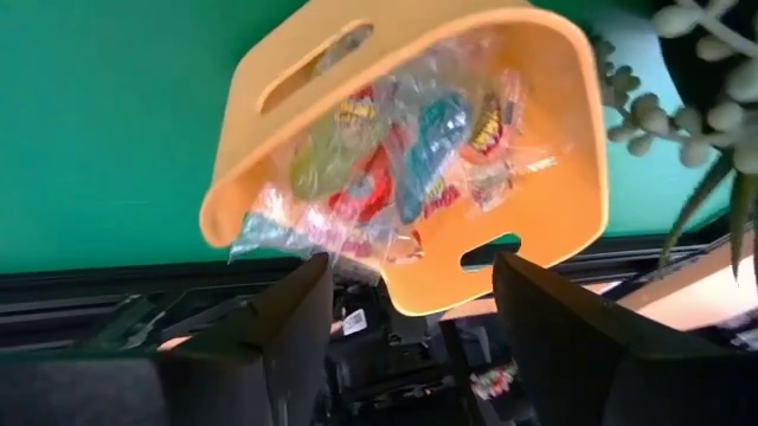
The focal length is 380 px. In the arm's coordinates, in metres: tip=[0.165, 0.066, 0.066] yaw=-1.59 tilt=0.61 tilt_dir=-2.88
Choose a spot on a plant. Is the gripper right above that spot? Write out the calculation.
Plant: pixel (727, 135)
Going straight down, the gripper lands at: (367, 106)
Error right in the image ≈ 0.102 m
Error up in the image ≈ 0.020 m (measured parallel to the ground, though from here the point appears below the landing spot)
Image right, in the arm's axes = (cos(yaw), sin(yaw)) = (cos(-1.59), sin(-1.59)) = (-0.019, -1.000)
Image up, in the arm's axes = (-sin(yaw), cos(yaw)) = (1.000, -0.019)
Move = error right × image right + error up × image up = 0.102 × (-0.019, -1.000) + 0.020 × (1.000, -0.019) = (0.018, -0.102) m
Goal = tip + move = (0.165, 0.066) + (0.018, -0.102) = (0.183, -0.036) m
Length of the move = √(0.018² + (-0.102)²) = 0.104 m
Lined up (within 0.02 m)? 0.104 ≥ 0.02, so no
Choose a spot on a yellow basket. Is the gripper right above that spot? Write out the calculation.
Yellow basket: pixel (553, 212)
Going straight down, the gripper lands at: (367, 106)
Error right in the image ≈ 0.078 m
Error up in the image ≈ -0.041 m
Image right, in the arm's axes = (cos(yaw), sin(yaw)) = (cos(-1.59), sin(-1.59)) = (-0.019, -1.000)
Image up, in the arm's axes = (-sin(yaw), cos(yaw)) = (1.000, -0.019)
Move = error right × image right + error up × image up = 0.078 × (-0.019, -1.000) + (-0.041) × (1.000, -0.019) = (-0.042, -0.077) m
Goal = tip + move = (0.165, 0.066) + (-0.042, -0.077) = (0.123, -0.011) m
Length of the move = √((-0.042)² + (-0.077)²) = 0.088 m
Lined up (within 0.02 m)? 0.088 ≥ 0.02, so no
